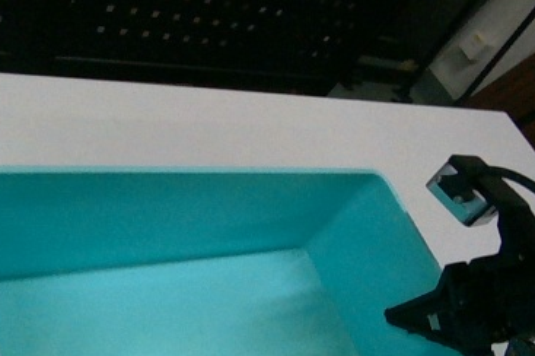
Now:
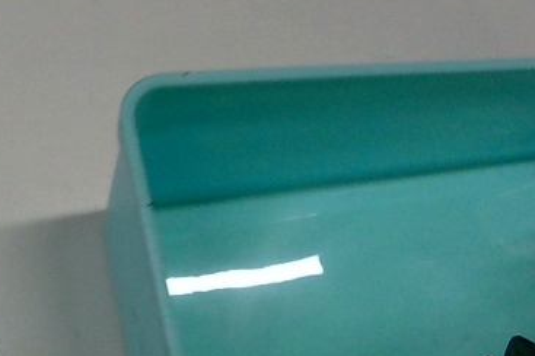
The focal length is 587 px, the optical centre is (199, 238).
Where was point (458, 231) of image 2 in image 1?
[217, 298]
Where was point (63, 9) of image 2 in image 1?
out of view
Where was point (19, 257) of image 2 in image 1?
out of view
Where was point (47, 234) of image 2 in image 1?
out of view
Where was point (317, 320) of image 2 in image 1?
out of view
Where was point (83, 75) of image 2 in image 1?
out of view
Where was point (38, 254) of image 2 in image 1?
out of view
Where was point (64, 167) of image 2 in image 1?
out of view
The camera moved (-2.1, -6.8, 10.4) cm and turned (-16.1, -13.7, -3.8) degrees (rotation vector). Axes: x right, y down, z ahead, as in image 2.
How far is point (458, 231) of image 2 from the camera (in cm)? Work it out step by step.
Same point in image 1: (217, 298)
Lens distortion: small
Corrected for the turn = (217, 298) rotated by (16.1, 13.7, 3.8) degrees = (365, 136)
Disparity in y = 136 - 231 = -95 px
Pixels from centre = 136 - 238 = -102 px
Depth = (focal length · move down - pixels from centre · move ahead) / disparity = (587 · (-6.8) - (-102) · 10.4) / (-95) = (-3991.6 - (-1060.8)) / (-95) = -2930.8 / (-95) = 30.9 cm
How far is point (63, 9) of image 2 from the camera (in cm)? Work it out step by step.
Same point in image 1: out of view, so can't triangulate
Estimated depth ≈ 28.2 cm
